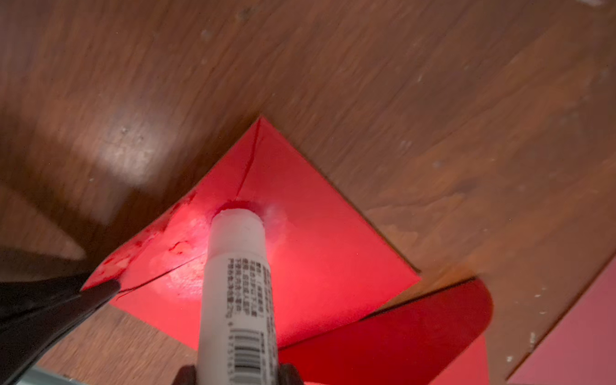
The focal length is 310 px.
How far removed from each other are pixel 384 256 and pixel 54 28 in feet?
0.51

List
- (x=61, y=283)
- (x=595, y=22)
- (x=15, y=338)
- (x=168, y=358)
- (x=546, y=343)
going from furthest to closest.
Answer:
(x=546, y=343)
(x=168, y=358)
(x=595, y=22)
(x=61, y=283)
(x=15, y=338)

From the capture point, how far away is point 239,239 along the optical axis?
0.336 ft

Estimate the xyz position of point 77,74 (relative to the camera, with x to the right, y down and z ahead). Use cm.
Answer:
(-7.7, -3.7, 9.1)

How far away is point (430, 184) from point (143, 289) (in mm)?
138

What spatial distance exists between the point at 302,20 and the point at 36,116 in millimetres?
97

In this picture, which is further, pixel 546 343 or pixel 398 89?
pixel 546 343

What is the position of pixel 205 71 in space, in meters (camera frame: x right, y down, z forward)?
(-0.036, -0.039, 0.103)

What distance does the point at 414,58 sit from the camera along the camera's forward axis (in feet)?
0.40

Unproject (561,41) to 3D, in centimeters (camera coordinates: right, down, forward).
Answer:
(8.6, -4.9, 13.4)

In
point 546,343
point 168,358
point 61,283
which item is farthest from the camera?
point 546,343

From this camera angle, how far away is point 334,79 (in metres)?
0.12

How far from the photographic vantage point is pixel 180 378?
0.07m

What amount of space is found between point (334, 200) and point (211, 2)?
0.275ft

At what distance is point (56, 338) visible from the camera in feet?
0.33

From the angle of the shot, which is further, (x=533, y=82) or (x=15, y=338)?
(x=533, y=82)

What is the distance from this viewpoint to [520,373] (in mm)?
227

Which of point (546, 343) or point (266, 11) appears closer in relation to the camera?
point (266, 11)

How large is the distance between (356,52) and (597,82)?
95mm

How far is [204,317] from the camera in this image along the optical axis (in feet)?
0.28

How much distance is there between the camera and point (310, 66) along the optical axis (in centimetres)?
11.3

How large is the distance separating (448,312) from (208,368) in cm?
13.6

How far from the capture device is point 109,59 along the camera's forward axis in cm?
9.3
